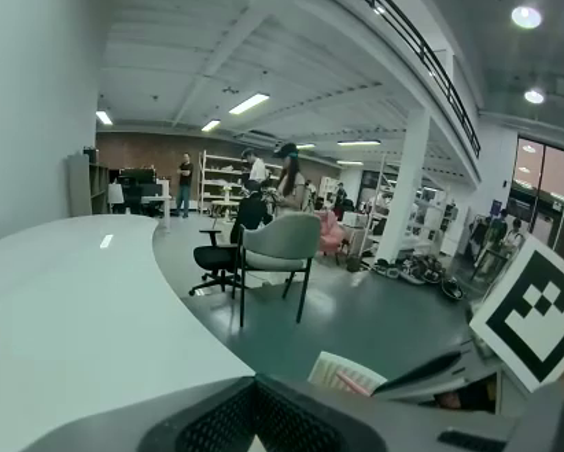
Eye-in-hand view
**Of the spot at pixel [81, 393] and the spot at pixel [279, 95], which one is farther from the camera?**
spot at pixel [279, 95]

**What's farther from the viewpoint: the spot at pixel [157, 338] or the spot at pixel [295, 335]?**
spot at pixel [295, 335]

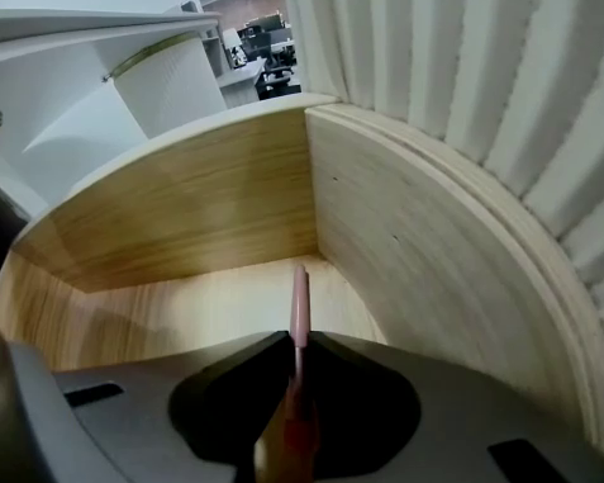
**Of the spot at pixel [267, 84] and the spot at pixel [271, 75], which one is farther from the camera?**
spot at pixel [271, 75]

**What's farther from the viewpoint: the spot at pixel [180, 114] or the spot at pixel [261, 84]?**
spot at pixel [261, 84]

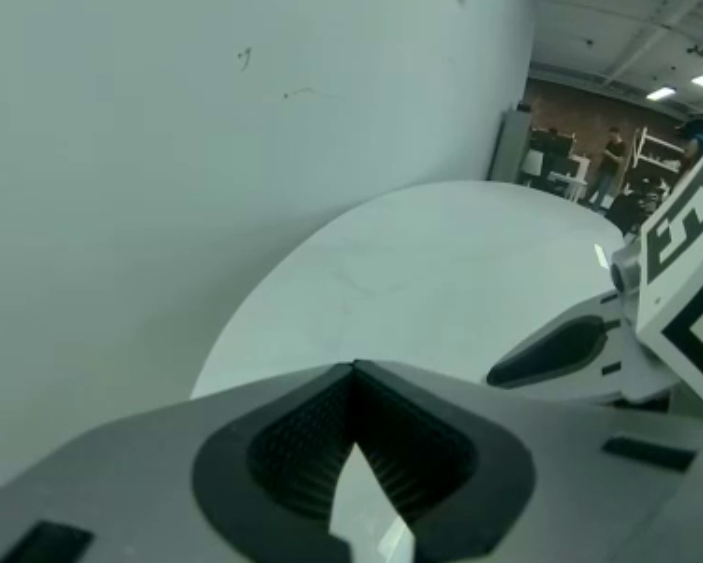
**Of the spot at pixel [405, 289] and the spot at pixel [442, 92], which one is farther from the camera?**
spot at pixel [442, 92]

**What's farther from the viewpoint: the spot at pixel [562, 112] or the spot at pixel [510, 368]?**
spot at pixel [562, 112]

